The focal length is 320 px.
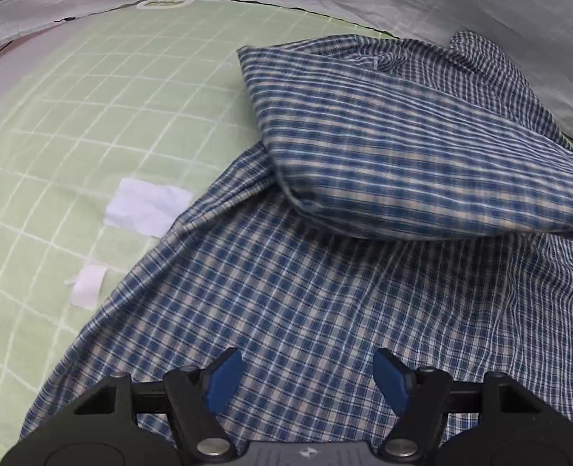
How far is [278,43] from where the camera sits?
0.332 meters

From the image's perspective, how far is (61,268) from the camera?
0.175m

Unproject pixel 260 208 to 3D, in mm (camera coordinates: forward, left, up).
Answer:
(210, 17, 17)

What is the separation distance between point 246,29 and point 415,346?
1.306ft

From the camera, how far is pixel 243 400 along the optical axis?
151 mm

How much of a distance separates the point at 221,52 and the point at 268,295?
28.0 centimetres

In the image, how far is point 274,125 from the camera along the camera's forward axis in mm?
198

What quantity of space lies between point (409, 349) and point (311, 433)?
0.258 ft

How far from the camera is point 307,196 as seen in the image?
183mm

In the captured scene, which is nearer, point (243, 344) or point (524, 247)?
point (243, 344)

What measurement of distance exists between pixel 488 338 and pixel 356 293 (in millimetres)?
104

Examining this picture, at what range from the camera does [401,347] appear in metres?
0.172

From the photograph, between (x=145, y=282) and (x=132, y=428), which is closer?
(x=132, y=428)

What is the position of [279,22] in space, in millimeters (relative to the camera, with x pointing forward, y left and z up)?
(366, 15, 293)

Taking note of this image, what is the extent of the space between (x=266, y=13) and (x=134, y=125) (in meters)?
0.281

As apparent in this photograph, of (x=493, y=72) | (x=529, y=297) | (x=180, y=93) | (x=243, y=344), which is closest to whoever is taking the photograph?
(x=243, y=344)

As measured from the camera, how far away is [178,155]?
0.229 m

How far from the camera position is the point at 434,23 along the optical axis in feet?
1.246

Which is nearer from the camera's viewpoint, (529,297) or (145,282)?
(145,282)

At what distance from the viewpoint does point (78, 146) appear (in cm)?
22.4

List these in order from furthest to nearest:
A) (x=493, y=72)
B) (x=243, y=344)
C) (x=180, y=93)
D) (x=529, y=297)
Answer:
(x=493, y=72)
(x=180, y=93)
(x=529, y=297)
(x=243, y=344)

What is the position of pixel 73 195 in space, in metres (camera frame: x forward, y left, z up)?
(0.201, 0.164, 0.034)

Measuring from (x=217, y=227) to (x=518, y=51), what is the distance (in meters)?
0.529
